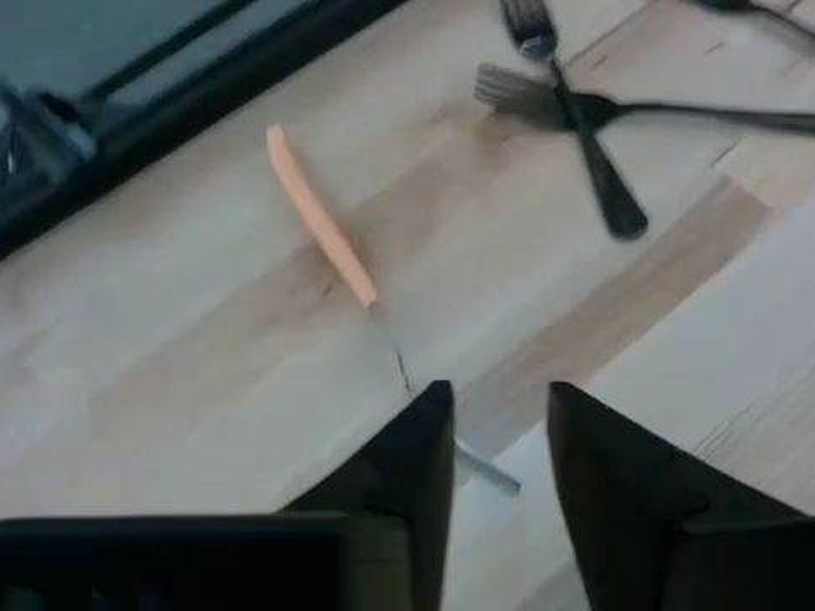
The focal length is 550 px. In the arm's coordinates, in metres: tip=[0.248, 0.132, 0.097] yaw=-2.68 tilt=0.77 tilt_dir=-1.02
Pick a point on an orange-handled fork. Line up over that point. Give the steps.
Orange-handled fork: at (326, 238)
Spot straight below the gripper: (506, 477)
Gap right in the image ≈ -0.075 m
Gap up in the image ≈ 0.103 m
Image right, in the arm's axes = (cos(yaw), sin(yaw)) = (cos(-2.68), sin(-2.68)) = (-0.895, -0.445)
Image up, in the arm's axes = (-sin(yaw), cos(yaw)) = (0.445, -0.895)
Move = gap right · image right + gap up · image up = -0.075 · (-0.895, -0.445) + 0.103 · (0.445, -0.895) = (0.113, -0.059) m
New position = tip + move = (0.248, 0.132) + (0.113, -0.059) = (0.361, 0.073) m
Distance to move = √(0.113² + (-0.059)²) = 0.127 m
Lined up to begin with (within 0.02 m)? 0.127 ≥ 0.02, so no
